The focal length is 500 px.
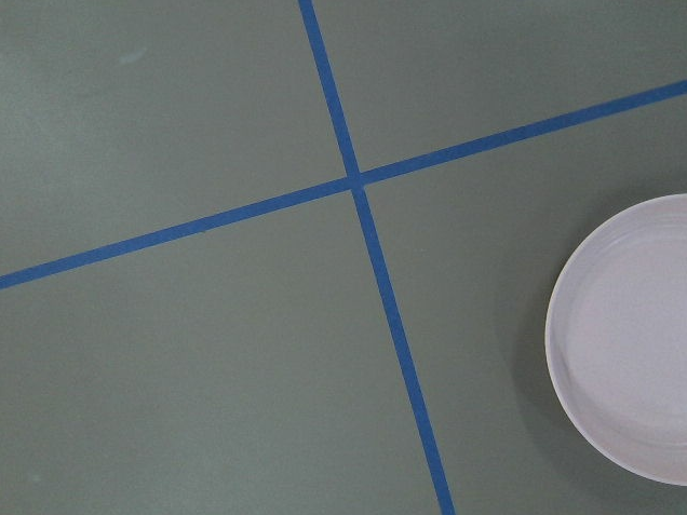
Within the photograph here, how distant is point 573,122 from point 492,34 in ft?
0.293

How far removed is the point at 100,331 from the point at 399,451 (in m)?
0.246

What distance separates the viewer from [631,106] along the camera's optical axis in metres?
0.369

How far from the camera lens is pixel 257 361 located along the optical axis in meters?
0.381

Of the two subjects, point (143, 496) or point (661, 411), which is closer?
point (661, 411)

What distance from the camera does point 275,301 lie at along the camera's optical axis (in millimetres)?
381

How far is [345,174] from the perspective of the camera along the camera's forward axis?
14.93 inches

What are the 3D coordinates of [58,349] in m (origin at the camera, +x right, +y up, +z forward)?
(-0.222, -0.072, 0.389)

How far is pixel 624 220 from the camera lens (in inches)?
13.58

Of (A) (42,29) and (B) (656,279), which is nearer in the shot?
(B) (656,279)

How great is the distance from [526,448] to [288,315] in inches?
7.97

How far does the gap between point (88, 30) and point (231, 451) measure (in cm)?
34.5

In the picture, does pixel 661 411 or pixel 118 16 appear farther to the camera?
pixel 118 16

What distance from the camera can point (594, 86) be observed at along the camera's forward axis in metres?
0.371

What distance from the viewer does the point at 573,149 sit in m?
0.371

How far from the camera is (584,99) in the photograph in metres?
0.371

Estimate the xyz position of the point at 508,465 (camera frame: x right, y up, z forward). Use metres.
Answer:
(0.122, -0.155, 0.372)

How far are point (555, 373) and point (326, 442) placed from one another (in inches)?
6.82

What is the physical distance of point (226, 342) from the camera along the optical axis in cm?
38.2

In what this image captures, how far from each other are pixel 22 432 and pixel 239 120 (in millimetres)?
297

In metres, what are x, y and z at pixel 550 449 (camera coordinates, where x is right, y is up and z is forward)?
(0.153, -0.142, 0.370)
